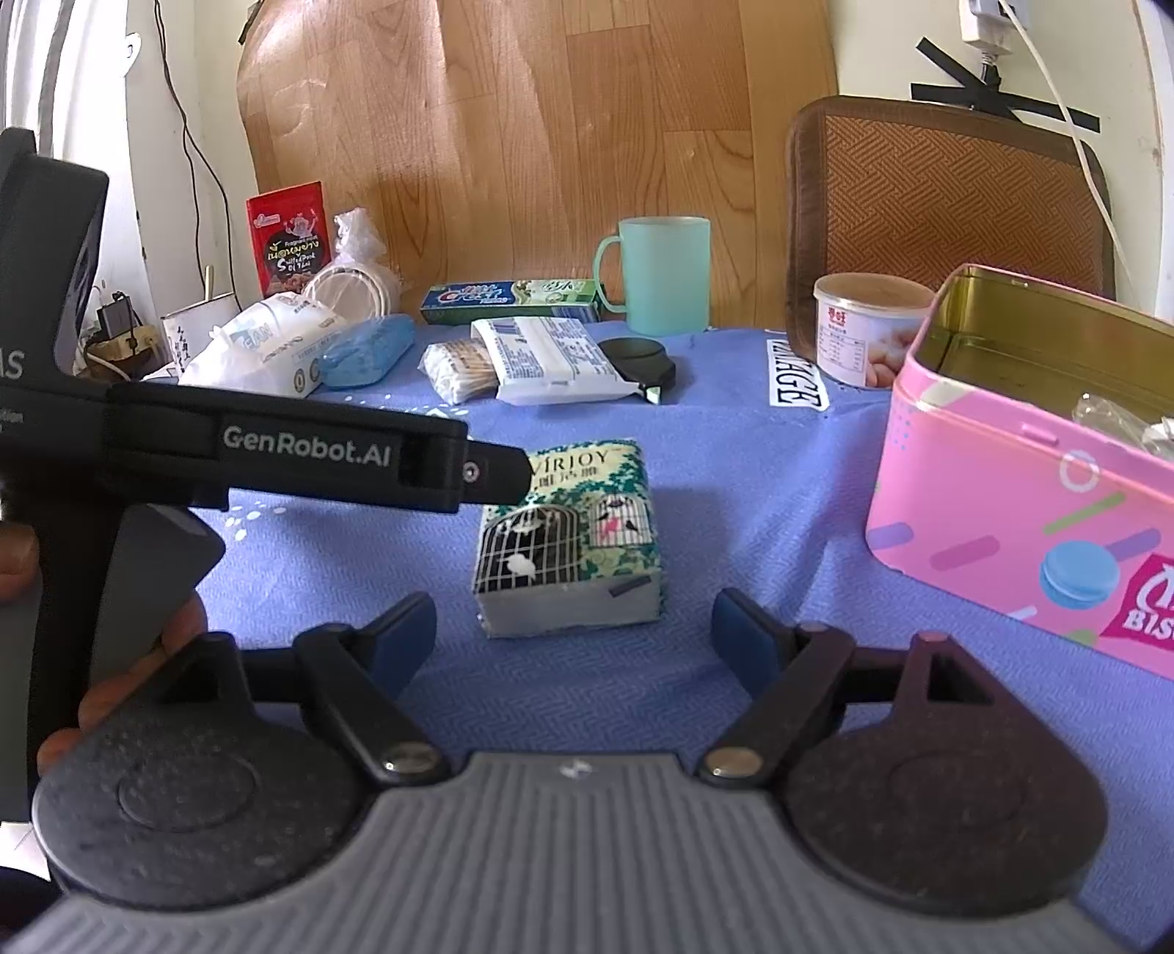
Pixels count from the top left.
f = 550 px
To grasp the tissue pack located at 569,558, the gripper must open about 5 cm.
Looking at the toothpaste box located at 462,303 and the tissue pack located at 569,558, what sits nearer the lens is the tissue pack.
